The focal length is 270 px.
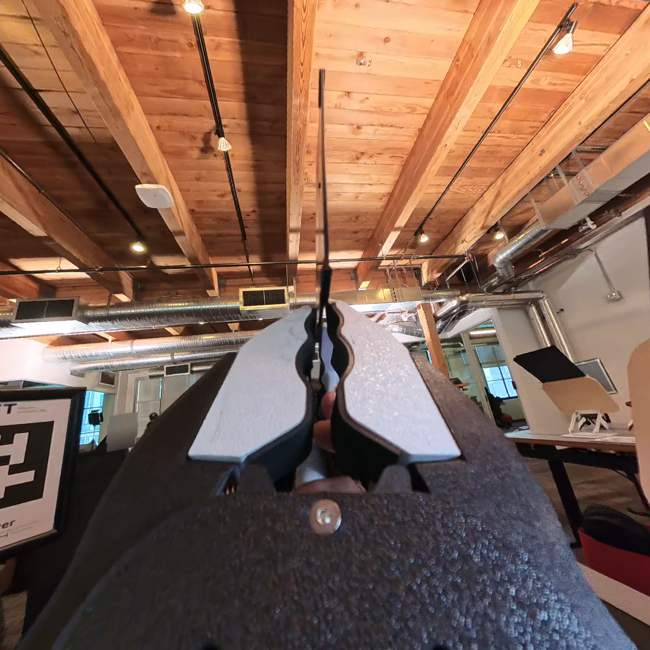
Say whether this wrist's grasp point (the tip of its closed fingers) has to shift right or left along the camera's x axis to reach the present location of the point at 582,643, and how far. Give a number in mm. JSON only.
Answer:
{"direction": "right", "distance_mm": 35}

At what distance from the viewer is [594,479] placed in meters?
3.024

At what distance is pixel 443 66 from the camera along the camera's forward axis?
2.122 m

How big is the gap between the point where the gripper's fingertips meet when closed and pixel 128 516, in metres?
0.108

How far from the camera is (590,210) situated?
2766mm

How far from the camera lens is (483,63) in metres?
1.822

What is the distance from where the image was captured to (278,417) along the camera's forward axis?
72mm

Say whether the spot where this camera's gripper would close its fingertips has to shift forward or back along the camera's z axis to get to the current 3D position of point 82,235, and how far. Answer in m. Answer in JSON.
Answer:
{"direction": "forward", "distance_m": 3.041}

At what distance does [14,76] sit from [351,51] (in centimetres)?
225.1

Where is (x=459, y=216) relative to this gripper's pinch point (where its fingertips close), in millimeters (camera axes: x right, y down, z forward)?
(1920, -1539, 3745)

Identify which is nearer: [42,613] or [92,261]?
[42,613]

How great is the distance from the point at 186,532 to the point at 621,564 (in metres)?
2.219

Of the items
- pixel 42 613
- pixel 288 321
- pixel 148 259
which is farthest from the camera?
pixel 148 259

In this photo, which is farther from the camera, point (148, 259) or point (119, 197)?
point (148, 259)

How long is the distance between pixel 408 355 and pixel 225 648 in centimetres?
7.8

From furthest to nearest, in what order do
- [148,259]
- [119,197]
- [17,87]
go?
[148,259] → [119,197] → [17,87]

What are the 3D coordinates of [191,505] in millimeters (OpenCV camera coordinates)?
(-27, 36, 54)

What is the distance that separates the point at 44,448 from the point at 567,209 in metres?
3.992

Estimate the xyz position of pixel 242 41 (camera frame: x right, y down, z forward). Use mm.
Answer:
(-553, -1899, 1828)

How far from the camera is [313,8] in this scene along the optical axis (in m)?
1.467

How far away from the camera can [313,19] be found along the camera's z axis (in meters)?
1.503

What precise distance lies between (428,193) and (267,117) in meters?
2.061

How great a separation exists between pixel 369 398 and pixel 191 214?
147.82 inches

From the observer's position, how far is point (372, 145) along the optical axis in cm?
266.7

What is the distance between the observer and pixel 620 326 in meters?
3.737

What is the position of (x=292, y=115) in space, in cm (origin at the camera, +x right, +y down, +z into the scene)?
(-23.4, -149.8, 195.4)
